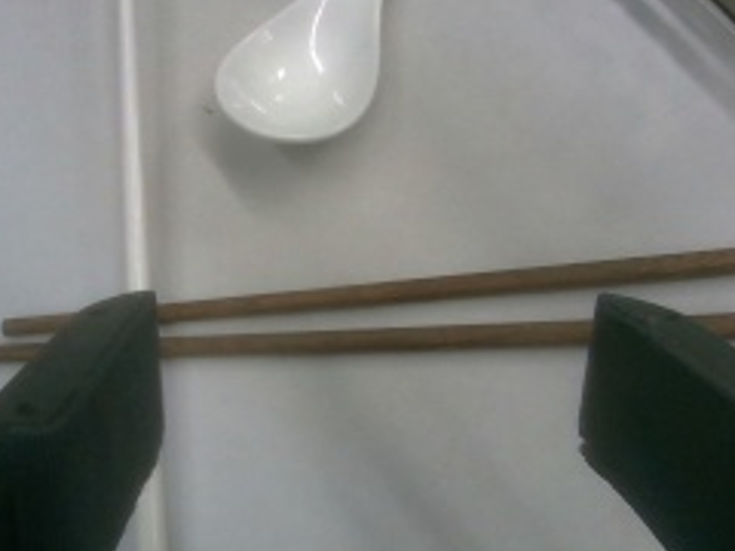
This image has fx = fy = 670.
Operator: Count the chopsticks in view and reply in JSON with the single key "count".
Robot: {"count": 2}
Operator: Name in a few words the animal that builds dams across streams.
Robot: The beaver.
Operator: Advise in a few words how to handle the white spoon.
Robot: Grip gently and avoid dropping it.
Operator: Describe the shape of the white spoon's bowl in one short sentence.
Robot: It is a rounded, shallow oval that narrows toward the handle.
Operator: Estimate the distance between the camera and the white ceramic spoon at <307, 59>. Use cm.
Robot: 19.0 cm
